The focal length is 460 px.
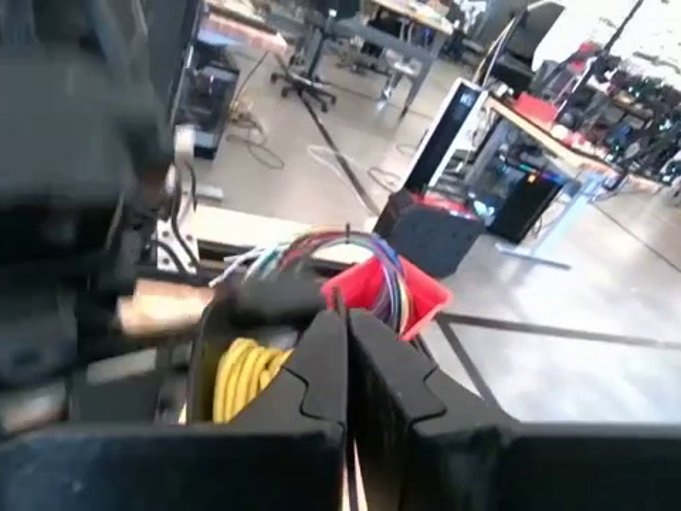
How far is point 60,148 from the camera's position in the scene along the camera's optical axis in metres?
0.09

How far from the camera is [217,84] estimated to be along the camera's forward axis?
2548 mm

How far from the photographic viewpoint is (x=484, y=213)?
3.27 meters

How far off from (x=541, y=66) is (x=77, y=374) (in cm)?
422.6

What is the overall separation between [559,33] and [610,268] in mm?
1901

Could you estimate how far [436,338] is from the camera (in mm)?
2188

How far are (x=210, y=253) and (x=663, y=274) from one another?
15.079 feet

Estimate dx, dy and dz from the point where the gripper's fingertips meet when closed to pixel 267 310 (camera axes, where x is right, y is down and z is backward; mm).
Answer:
(-24, -1, -29)

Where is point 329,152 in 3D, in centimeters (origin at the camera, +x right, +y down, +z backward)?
(-9.2, -80.2, -356.9)

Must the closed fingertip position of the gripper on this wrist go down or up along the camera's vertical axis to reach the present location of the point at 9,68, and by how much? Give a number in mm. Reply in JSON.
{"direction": "up", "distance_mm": 54}

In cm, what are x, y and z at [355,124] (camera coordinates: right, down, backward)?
(13.1, -126.0, -440.8)

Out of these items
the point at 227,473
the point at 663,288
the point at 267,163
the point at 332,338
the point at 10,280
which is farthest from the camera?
the point at 663,288

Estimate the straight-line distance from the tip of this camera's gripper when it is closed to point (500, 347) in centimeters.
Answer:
239.1

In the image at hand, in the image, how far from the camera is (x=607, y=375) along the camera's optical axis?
2.50 metres

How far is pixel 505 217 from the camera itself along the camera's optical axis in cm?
340.4

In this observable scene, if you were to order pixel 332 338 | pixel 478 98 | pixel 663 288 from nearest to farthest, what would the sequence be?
1. pixel 332 338
2. pixel 478 98
3. pixel 663 288

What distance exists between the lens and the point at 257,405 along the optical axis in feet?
0.20

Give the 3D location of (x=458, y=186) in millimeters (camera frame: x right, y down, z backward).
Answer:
(891, -524, -3565)

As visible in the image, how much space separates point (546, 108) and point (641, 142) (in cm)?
66.4

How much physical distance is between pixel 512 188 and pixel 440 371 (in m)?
3.48

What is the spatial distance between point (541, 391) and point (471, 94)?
149.3cm

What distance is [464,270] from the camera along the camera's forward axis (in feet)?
9.35

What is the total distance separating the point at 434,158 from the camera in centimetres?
259.6

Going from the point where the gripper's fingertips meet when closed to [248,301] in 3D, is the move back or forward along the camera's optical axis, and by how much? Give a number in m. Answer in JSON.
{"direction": "forward", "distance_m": 0.028}

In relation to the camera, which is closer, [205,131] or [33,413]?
[33,413]

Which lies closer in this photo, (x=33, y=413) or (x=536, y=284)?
(x=33, y=413)

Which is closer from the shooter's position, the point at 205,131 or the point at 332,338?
the point at 332,338
